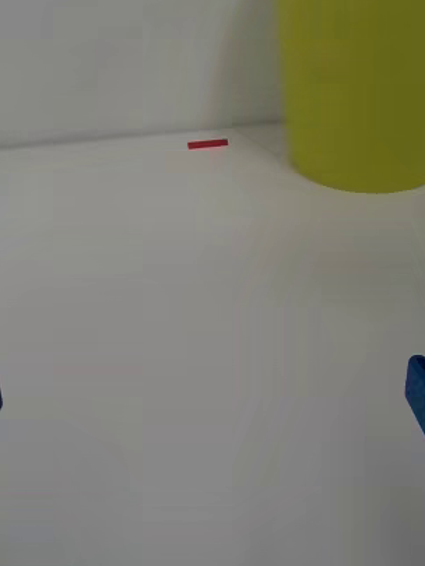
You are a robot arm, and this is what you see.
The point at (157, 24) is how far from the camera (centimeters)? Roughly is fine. 56
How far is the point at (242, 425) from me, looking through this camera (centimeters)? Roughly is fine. 31
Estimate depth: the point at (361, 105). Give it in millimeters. 449
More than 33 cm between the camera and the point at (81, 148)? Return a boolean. True
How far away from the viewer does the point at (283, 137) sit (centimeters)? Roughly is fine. 62
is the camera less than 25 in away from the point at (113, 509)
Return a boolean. True
